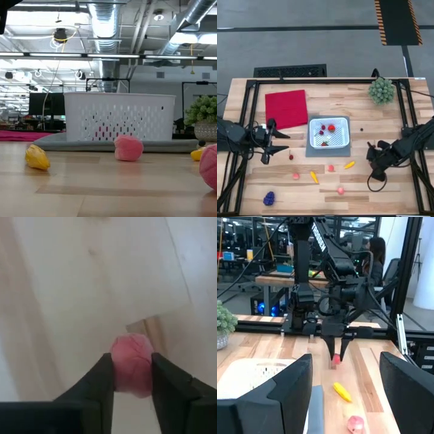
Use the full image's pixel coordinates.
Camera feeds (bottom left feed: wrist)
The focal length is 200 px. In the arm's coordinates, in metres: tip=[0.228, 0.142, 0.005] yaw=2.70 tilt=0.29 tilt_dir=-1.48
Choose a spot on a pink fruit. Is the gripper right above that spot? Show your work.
Pink fruit: pixel (132, 364)
Where the gripper would land: (131, 359)
Offset right in the image ≈ 0.001 m
Offset up in the image ≈ 0.002 m
Image right, in the arm's axes = (cos(yaw), sin(yaw)) = (cos(2.70), sin(2.70)) = (-0.904, 0.427)
Image up, in the arm's axes = (-sin(yaw), cos(yaw)) = (-0.427, -0.904)
Move = offset right × image right + offset up × image up = 0.001 × (-0.904, 0.427) + 0.002 × (-0.427, -0.904) = (-0.002, -0.001) m
Target = tip + move = (0.228, 0.142) + (-0.002, -0.001) = (0.226, 0.141) m
Distance to move = √((-0.002)² + (-0.001)²) = 0.002 m
Lined up (within 0.02 m)? 0.002 < 0.02, so yes
